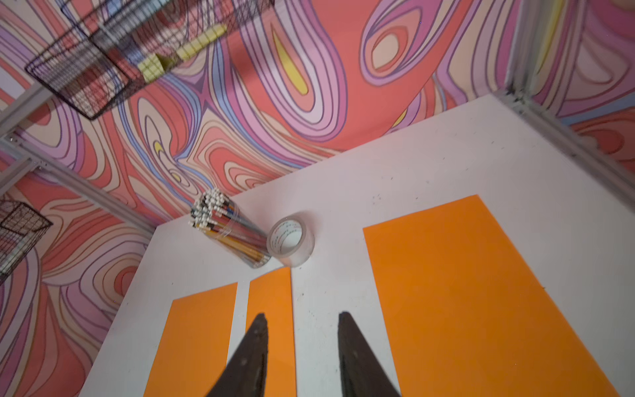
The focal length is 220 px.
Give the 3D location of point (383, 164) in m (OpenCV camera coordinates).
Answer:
(0.188, -0.077, 0.547)

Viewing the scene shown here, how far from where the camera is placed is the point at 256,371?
0.243 feet

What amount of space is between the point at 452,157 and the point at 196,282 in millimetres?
678

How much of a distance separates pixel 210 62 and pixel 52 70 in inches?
13.17

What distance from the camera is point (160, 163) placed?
0.69 m

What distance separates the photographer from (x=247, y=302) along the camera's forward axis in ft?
1.59

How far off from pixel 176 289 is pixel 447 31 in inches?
34.02

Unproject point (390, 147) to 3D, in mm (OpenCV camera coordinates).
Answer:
(213, -122, 569)

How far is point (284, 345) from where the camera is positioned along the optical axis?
1.313 feet

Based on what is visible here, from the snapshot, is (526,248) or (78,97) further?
(78,97)

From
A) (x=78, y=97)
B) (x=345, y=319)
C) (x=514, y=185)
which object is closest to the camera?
(x=345, y=319)

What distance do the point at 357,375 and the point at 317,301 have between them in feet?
1.25

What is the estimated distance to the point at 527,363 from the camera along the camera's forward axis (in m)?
0.27

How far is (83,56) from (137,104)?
0.12 metres

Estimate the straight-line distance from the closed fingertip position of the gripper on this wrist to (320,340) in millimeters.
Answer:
335

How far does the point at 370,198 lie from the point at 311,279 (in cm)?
21.2

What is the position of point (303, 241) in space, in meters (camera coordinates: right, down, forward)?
(-0.007, 0.083, 0.456)

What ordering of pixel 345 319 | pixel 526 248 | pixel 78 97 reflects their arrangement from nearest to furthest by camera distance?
pixel 345 319 < pixel 526 248 < pixel 78 97

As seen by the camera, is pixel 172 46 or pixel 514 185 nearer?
pixel 514 185

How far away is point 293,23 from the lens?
1.482 ft

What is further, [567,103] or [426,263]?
[567,103]

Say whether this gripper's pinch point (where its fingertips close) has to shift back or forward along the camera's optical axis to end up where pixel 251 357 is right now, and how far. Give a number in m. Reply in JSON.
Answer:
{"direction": "back", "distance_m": 0.025}

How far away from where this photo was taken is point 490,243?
0.35 meters

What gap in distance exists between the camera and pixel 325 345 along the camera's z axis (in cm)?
37.3

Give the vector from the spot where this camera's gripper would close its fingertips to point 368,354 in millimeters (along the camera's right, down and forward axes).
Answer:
(19, -5, -26)

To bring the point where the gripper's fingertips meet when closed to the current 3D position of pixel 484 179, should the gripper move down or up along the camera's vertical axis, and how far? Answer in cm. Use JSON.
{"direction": "up", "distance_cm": 8.3}

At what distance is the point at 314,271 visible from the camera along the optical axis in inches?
18.09
